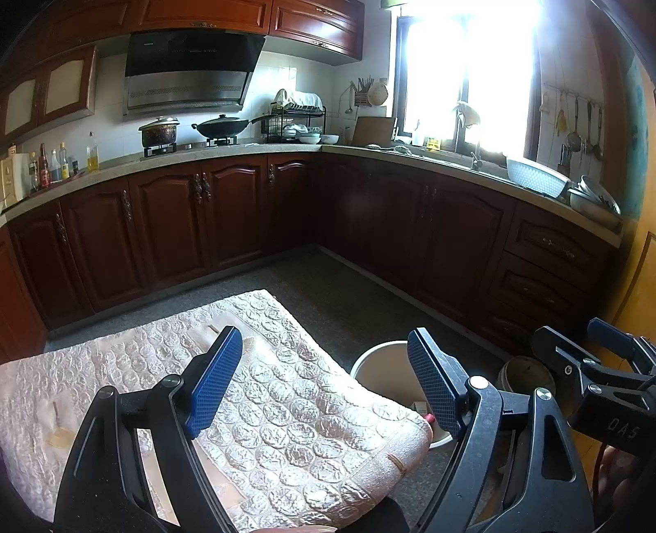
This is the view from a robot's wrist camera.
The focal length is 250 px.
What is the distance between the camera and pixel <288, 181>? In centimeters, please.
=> Depth: 155.6 cm.
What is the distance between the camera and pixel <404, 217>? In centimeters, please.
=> Depth: 128.9 cm.
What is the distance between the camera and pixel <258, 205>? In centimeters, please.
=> Depth: 148.4 cm.
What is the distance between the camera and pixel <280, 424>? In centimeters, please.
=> Depth: 28.9 cm.
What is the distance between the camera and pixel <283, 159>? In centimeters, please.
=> Depth: 145.5 cm.
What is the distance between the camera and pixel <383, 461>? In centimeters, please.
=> Depth: 20.9 cm.
